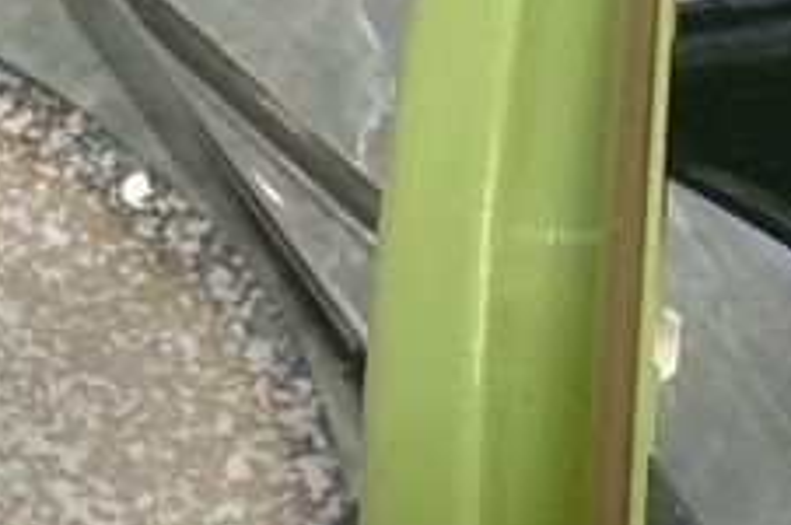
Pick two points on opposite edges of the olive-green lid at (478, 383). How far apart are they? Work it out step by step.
Physical span ≈ 2.0 cm
Endpoints: (365, 377), (655, 394)
Apparent span = √((655 − 365)² + (394 − 377)²) = 290 px
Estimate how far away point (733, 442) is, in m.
0.634
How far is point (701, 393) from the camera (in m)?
0.641
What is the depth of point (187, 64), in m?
0.504
